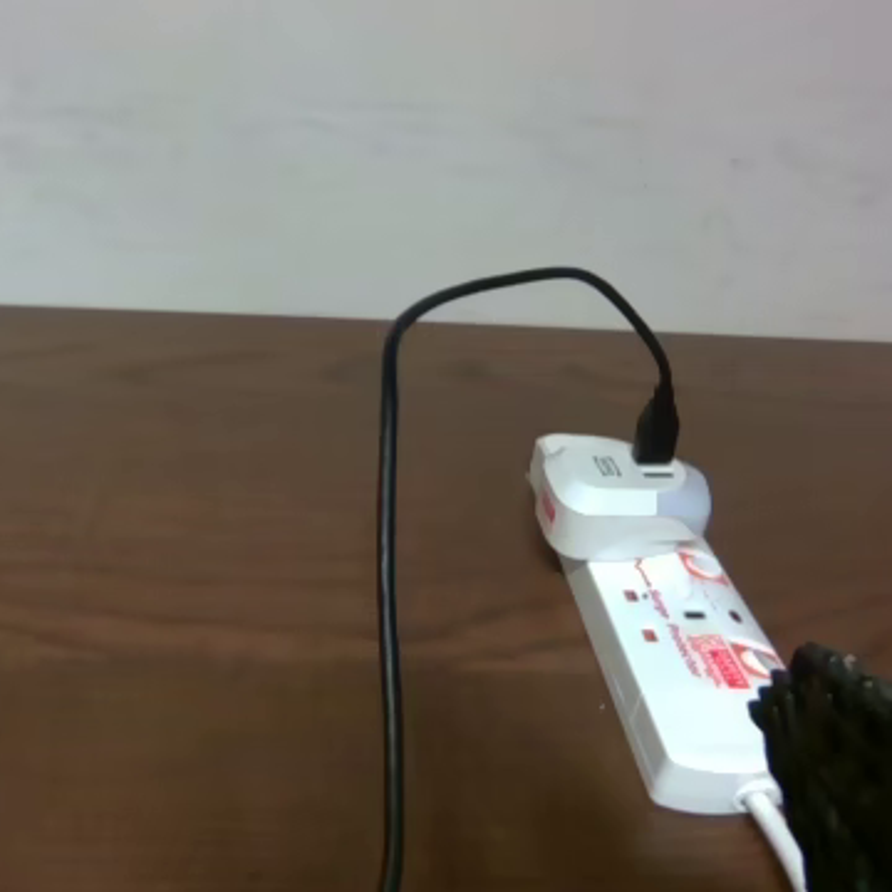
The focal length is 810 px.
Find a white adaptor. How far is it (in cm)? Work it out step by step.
Position in the image: (690, 660)
Edge pixels: (595, 437), (748, 808)
Apparent span = sqrt((748 - 595)^2 + (808 - 437)^2) = 401 px
Real span ≈ 15.7 cm
Depth = focal length * real span / apparent span = 810 * 15.7 / 401 = 31.7 cm
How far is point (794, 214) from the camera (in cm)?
58.9
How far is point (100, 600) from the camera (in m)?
0.342
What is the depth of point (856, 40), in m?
0.528
